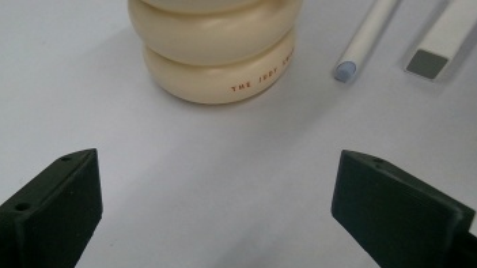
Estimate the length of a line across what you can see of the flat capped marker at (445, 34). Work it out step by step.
Actual size ≈ 2.0 cm
Endpoints: (432, 26), (461, 45)
Apparent size = √((461 - 432)² + (45 - 26)²) = 35 px
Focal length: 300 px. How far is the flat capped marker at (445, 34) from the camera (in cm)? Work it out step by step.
Depth = focal length · actual size / apparent size = 300 · 2.0 / 35 = 17.1 cm
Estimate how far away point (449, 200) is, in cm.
6.8
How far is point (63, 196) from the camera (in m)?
0.075
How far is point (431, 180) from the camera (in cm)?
15.5
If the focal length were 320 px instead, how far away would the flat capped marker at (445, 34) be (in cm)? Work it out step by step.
Depth = focal length · actual size / apparent size = 320 · 2.0 / 35 = 18.3 cm
